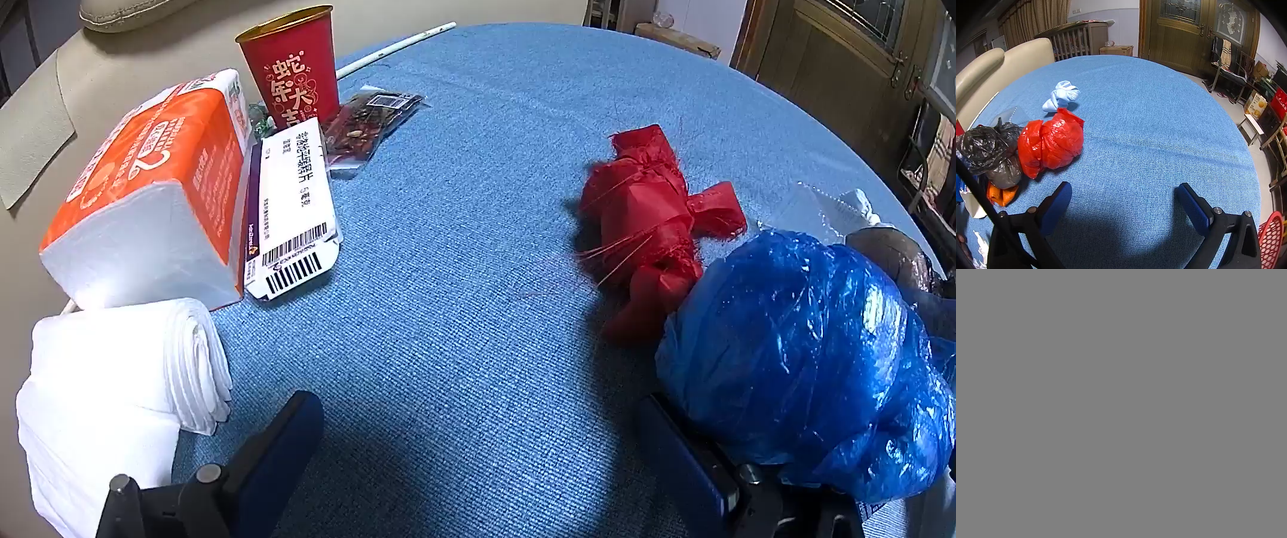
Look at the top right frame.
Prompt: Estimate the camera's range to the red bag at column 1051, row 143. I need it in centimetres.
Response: 9.2 cm.

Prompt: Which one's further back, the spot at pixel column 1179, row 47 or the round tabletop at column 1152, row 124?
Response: The spot at pixel column 1179, row 47.

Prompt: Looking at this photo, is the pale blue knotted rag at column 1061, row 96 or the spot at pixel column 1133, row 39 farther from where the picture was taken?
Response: The spot at pixel column 1133, row 39.

